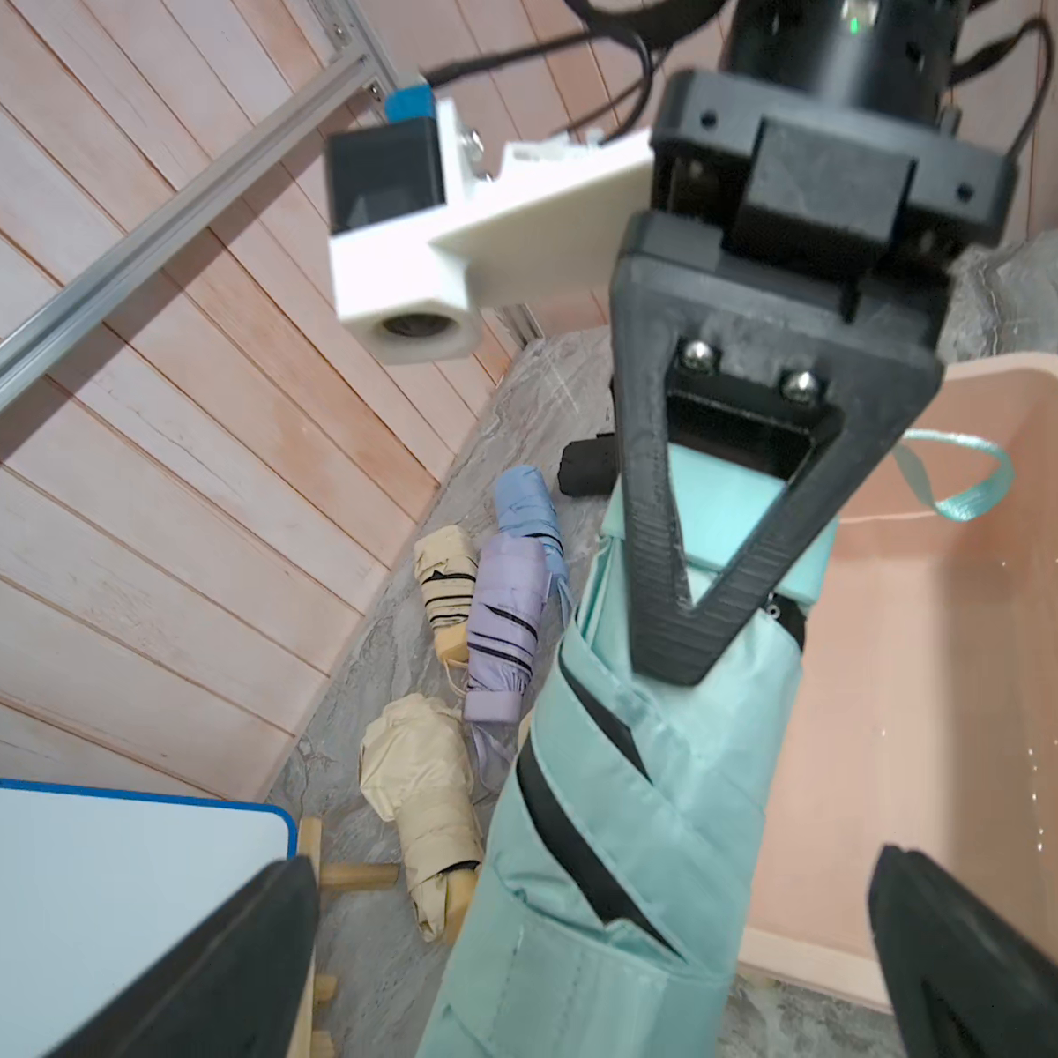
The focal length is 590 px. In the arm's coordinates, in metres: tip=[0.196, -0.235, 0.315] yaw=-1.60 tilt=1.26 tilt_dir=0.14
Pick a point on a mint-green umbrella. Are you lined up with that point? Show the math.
Mint-green umbrella: pixel (643, 826)
Where the gripper would land if lowered straight down: (690, 934)
Error right in the image ≈ -0.003 m
Error up in the image ≈ 0.016 m
Image right, in the arm's axes = (cos(yaw), sin(yaw)) = (cos(-1.60), sin(-1.60)) = (-0.029, -1.000)
Image up, in the arm's axes = (-sin(yaw), cos(yaw)) = (1.000, -0.029)
Move = error right * image right + error up * image up = -0.003 * (-0.029, -1.000) + 0.016 * (1.000, -0.029) = (0.016, 0.003) m
New position = tip + move = (0.196, -0.235) + (0.016, 0.003) = (0.212, -0.232) m
Distance to move = sqrt(0.016^2 + 0.003^2) = 0.016 m
Lined up (within 0.02 m)? 0.016 < 0.02, so yes
